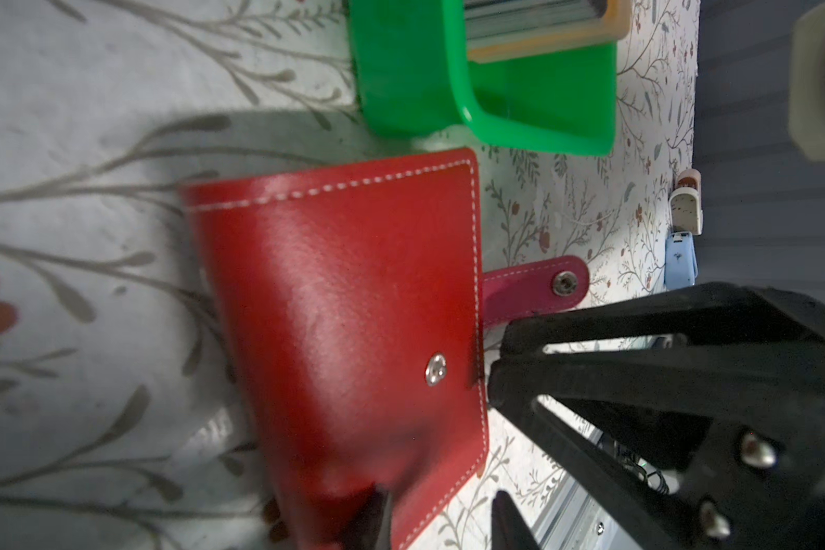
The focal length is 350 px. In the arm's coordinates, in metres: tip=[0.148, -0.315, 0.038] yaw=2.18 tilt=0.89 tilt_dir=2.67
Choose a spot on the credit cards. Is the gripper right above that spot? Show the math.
Credit cards: pixel (533, 21)
Going straight down, the gripper lands at: (406, 498)
Offset right in the picture ≈ 0.030 m
Offset up in the picture ≈ 0.127 m
Picture right, in the arm's axes = (cos(yaw), sin(yaw)) = (cos(2.18), sin(2.18)) = (-0.572, 0.820)
Picture up, in the arm's axes = (-sin(yaw), cos(yaw)) = (-0.820, -0.572)
Move = offset right × picture right + offset up × picture up = 0.030 × (-0.572, 0.820) + 0.127 × (-0.820, -0.572) = (-0.121, -0.048) m
New position = tip + move = (0.148, -0.315) + (-0.121, -0.048) = (0.027, -0.363) m
Distance to move = √((-0.121)² + (-0.048)²) = 0.130 m
Lined up (within 0.02 m)? 0.130 ≥ 0.02, so no
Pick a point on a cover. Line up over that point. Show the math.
Cover: pixel (350, 302)
Going straight down, the gripper lands at: (406, 498)
Offset right in the picture ≈ -0.022 m
Offset up in the picture ≈ 0.054 m
Picture right, in the arm's axes = (cos(yaw), sin(yaw)) = (cos(2.18), sin(2.18)) = (-0.572, 0.820)
Picture up, in the arm's axes = (-sin(yaw), cos(yaw)) = (-0.820, -0.572)
Move = offset right × picture right + offset up × picture up = -0.022 × (-0.572, 0.820) + 0.054 × (-0.820, -0.572) = (-0.032, -0.049) m
New position = tip + move = (0.148, -0.315) + (-0.032, -0.049) = (0.116, -0.364) m
Distance to move = √((-0.032)² + (-0.049)²) = 0.059 m
Already lined up (within 0.02 m)? 0.059 ≥ 0.02, so no
